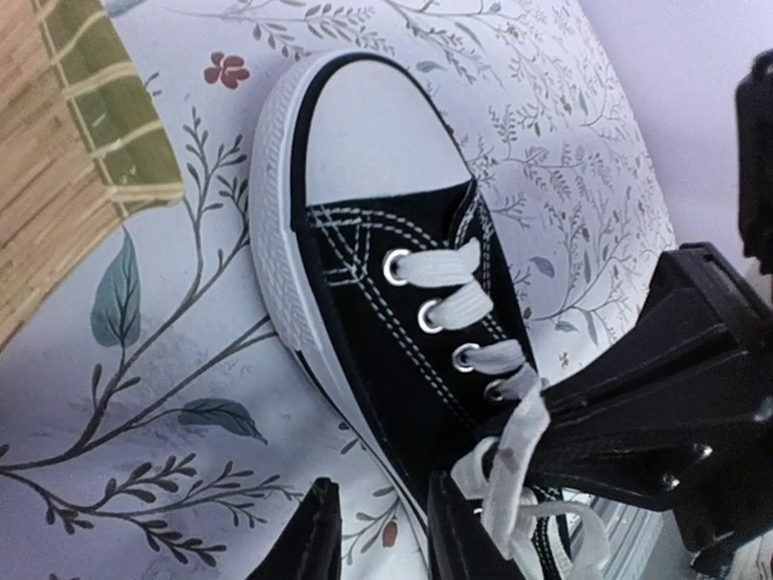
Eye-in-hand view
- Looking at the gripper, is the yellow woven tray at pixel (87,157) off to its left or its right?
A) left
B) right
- A
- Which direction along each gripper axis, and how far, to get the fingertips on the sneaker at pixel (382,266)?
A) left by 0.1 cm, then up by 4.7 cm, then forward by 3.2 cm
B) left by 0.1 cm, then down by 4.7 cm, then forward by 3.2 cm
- A
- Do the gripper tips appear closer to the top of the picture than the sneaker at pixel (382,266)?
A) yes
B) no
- B
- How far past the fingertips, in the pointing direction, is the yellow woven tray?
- 1.1 cm
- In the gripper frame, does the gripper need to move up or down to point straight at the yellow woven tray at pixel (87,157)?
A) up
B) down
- A
